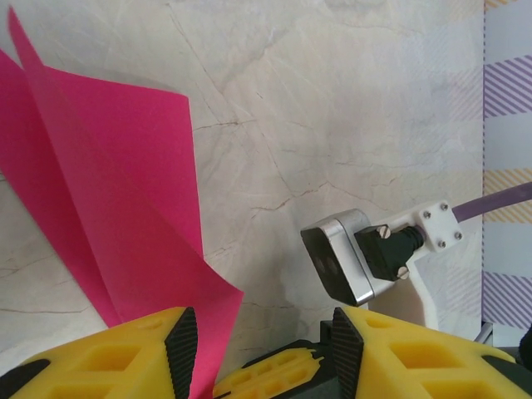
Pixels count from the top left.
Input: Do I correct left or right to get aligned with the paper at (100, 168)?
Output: left
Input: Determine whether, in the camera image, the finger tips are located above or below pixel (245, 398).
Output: above
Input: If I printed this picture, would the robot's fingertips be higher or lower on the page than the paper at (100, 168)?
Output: lower
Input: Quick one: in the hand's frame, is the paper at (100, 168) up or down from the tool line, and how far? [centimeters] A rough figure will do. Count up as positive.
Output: 3
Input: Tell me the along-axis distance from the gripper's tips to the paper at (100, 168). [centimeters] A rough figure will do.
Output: 4
